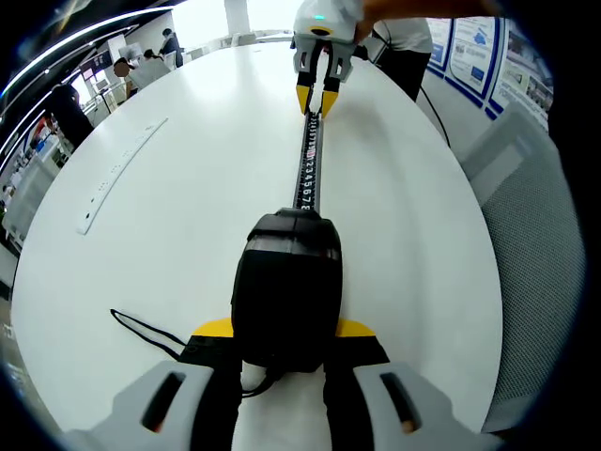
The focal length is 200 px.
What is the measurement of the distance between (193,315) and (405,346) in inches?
6.69

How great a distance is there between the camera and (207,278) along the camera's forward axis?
5.93 inches

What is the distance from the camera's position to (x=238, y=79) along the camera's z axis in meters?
0.425

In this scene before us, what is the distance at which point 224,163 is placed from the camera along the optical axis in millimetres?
221

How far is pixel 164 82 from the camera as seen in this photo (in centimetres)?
58.7

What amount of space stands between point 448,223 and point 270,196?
0.661 feet

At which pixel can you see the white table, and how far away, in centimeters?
[405,208], 18.5 centimeters

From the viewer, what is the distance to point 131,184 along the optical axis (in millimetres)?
215

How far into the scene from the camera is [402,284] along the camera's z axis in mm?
145

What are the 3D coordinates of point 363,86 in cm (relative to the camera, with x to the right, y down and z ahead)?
(18.6, -37.0, 38.8)

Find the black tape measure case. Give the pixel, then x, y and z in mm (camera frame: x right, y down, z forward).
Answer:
(286, 277), at (-2, 16, 67)

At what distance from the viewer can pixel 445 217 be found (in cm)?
17.9

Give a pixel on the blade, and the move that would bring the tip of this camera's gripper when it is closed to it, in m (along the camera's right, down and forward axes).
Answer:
(308,169), offset (0.014, -0.124, 0.089)

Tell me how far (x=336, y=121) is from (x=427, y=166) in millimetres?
154

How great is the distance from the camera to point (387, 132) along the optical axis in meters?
0.261

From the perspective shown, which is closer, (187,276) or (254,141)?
(187,276)

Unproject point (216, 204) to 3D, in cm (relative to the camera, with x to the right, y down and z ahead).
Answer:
(-7.6, -2.7, 18.9)

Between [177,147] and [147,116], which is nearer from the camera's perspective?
[177,147]

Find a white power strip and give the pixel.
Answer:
(114, 176)

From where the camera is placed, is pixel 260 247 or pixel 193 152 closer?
pixel 260 247

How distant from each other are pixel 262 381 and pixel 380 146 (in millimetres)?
297
